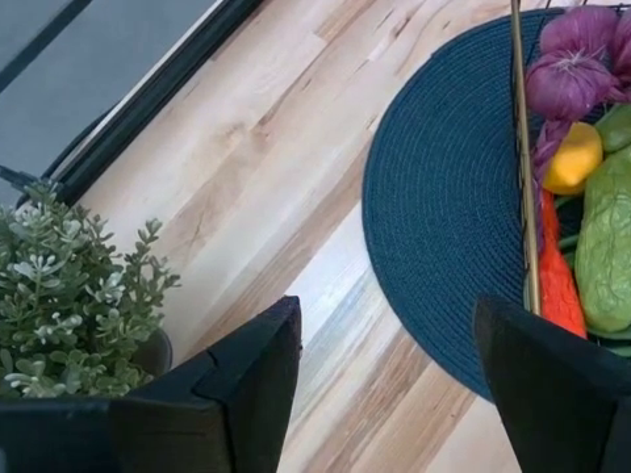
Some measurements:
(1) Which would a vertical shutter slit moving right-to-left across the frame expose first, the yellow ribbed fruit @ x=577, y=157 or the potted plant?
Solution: the yellow ribbed fruit
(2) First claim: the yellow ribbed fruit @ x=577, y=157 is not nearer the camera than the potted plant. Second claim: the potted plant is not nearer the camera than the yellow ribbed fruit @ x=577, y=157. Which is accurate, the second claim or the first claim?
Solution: the first claim
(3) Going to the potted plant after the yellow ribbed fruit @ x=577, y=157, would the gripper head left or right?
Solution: left
